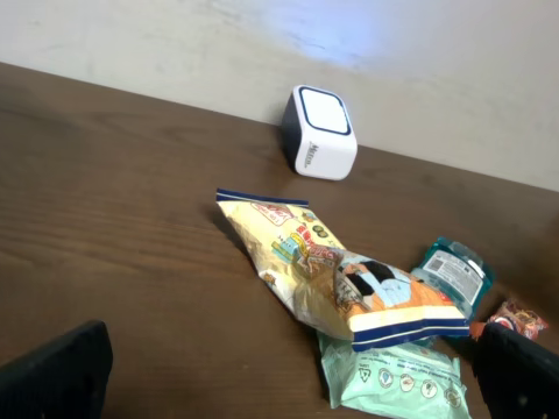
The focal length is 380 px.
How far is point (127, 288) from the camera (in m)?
0.282
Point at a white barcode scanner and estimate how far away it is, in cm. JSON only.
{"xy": [319, 143], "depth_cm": 49.0}
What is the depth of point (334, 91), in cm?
61.7
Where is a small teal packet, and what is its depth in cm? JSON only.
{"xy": [397, 382], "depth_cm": 26.1}
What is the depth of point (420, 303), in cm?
27.2
